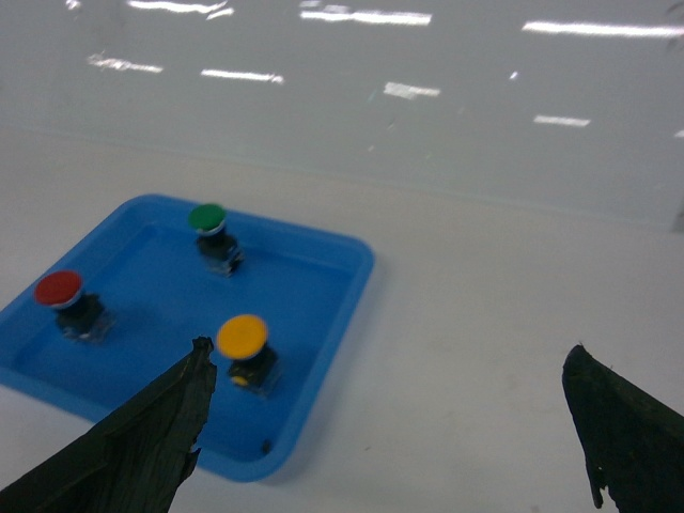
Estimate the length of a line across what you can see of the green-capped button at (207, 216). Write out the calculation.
True span ≈ 3.6 cm
Edges: (189, 216), (224, 216)
Span in the image = 224 - 189 = 35 px
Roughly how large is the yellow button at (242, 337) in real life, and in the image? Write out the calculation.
True span ≈ 3.8 cm
Edges: (217, 337), (266, 337)
Span in the image = 266 - 217 = 49 px
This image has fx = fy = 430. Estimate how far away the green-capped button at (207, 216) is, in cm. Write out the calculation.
Depth = focal length · true span / span in the image = 430 · 3.6 / 35 = 44.2 cm
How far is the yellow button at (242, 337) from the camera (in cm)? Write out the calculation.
Depth = focal length · true span / span in the image = 430 · 3.8 / 49 = 33.3 cm
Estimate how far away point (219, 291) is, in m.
0.456
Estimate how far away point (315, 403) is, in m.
0.368
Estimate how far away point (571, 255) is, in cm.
47.7
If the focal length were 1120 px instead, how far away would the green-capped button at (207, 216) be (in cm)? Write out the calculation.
Depth = focal length · true span / span in the image = 1120 · 3.6 / 35 = 115.2 cm
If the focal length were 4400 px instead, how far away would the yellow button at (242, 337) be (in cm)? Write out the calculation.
Depth = focal length · true span / span in the image = 4400 · 3.8 / 49 = 341.2 cm
